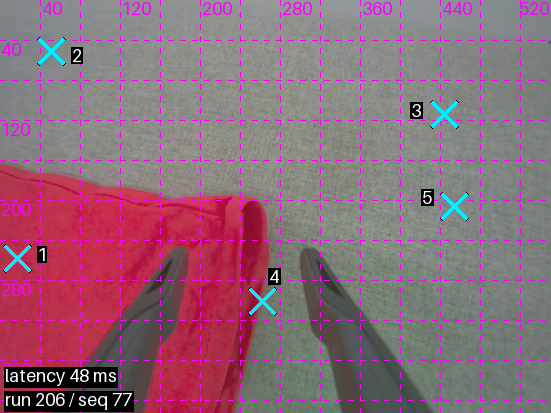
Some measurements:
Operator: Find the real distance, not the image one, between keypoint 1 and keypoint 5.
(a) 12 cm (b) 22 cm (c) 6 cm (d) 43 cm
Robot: (b) 22 cm
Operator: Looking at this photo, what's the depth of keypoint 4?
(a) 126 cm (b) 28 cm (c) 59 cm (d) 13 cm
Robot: (d) 13 cm
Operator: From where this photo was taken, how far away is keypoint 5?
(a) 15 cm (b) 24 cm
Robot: (a) 15 cm
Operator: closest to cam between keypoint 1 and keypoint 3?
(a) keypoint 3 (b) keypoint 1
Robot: (b) keypoint 1
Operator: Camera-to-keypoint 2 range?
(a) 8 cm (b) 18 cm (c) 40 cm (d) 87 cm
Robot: (b) 18 cm
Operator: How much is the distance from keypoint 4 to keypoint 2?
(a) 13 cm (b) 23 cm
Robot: (b) 23 cm
